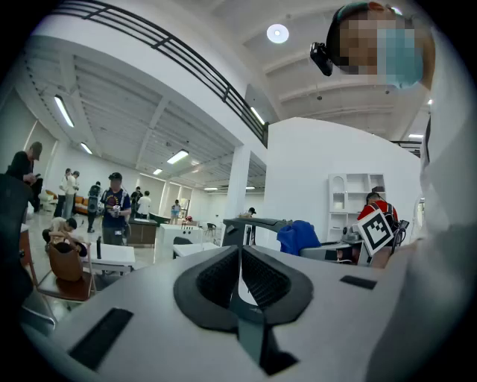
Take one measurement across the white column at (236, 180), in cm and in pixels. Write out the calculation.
Physical size ~ 31.5 cm
Opposite edges: (229, 180), (247, 182)
Apparent size = sqrt((247 - 229)**2 + (182 - 180)**2) = 18 px
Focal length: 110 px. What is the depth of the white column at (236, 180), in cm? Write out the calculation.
Depth = focal length * physical size / apparent size = 110 * 31.5 / 18 = 192.5 cm
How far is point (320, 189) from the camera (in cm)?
188.3
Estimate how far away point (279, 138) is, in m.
2.697
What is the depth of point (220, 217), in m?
5.450
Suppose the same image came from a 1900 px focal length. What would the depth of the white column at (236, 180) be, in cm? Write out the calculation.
Depth = focal length * physical size / apparent size = 1900 * 31.5 / 18 = 3325.0 cm
